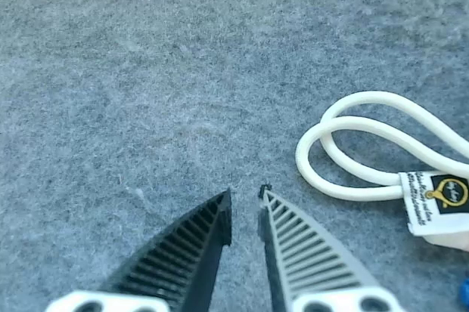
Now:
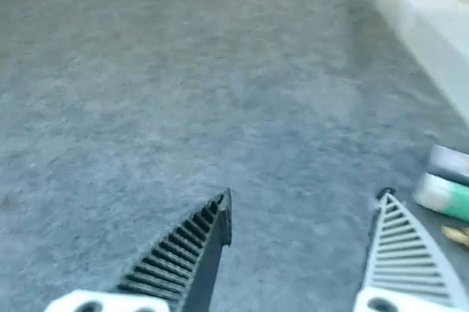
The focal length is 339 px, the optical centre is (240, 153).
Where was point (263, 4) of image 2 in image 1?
out of view
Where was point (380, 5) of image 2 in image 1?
out of view
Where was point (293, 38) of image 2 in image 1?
out of view
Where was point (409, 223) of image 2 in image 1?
on the gripper
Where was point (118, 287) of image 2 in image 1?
on the gripper
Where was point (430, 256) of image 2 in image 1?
on the gripper
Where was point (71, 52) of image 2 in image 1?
out of view
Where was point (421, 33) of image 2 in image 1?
out of view
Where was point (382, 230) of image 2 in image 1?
on the gripper
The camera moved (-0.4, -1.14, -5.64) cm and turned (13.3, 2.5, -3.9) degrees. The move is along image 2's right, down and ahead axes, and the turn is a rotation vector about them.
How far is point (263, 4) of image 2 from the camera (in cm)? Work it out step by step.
Same point in image 1: out of view, so can't triangulate
Depth ≈ 35.0 cm
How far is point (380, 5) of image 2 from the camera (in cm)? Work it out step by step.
Same point in image 1: out of view, so can't triangulate
Depth ≈ 34.0 cm
